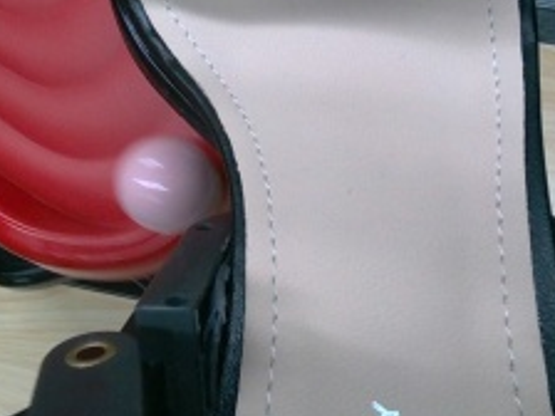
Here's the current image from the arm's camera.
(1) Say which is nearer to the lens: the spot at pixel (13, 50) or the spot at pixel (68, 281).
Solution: the spot at pixel (13, 50)
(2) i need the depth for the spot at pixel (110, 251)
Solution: 0.201 meters
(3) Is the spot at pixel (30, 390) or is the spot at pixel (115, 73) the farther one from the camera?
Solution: the spot at pixel (30, 390)
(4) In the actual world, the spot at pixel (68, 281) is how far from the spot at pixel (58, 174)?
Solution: 0.342 meters
